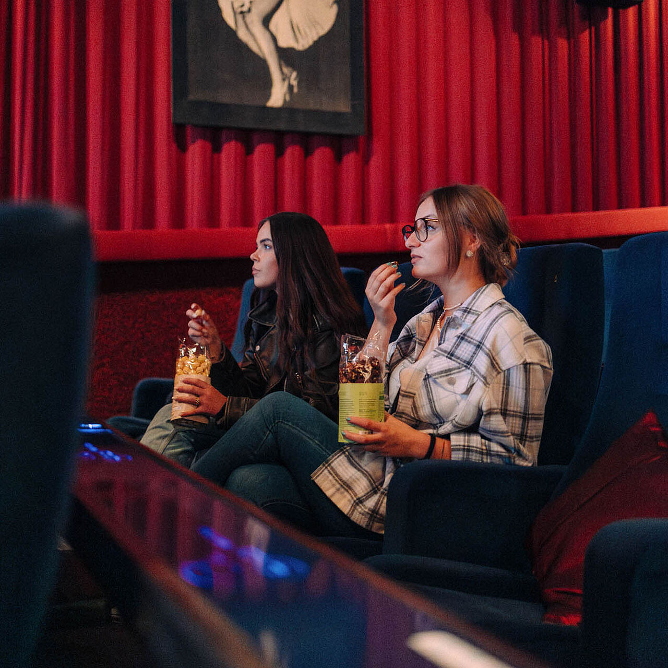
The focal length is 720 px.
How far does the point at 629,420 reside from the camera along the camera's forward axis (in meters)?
1.16

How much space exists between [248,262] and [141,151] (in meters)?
0.92

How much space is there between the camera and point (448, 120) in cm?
374

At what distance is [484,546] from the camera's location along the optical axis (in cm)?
118

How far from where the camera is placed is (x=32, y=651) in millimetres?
214

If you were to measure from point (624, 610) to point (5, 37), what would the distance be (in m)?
3.28

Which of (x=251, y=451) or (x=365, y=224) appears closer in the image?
(x=251, y=451)

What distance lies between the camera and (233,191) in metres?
3.33

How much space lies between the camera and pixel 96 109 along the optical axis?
3156 millimetres

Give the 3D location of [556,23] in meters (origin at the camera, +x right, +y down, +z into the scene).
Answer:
(1.18, -1.65, 3.82)

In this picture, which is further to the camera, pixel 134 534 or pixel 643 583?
pixel 643 583

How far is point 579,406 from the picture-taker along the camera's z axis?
4.65 ft

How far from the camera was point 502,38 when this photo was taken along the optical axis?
3781 millimetres

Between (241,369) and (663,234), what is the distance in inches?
45.9

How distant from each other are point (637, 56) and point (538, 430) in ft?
10.8

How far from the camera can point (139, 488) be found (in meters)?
0.51

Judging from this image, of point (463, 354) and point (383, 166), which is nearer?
point (463, 354)

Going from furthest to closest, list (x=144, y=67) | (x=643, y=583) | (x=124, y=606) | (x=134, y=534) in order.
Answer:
(x=144, y=67), (x=643, y=583), (x=134, y=534), (x=124, y=606)

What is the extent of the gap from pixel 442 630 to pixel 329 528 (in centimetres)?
121

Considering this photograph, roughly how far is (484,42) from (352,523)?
3.11m

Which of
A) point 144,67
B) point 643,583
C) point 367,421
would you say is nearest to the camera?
point 643,583

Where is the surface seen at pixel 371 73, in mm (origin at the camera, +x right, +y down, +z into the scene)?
(187, -1306, 3611)

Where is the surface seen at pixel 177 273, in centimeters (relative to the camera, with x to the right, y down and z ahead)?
(-58, -22, 269)
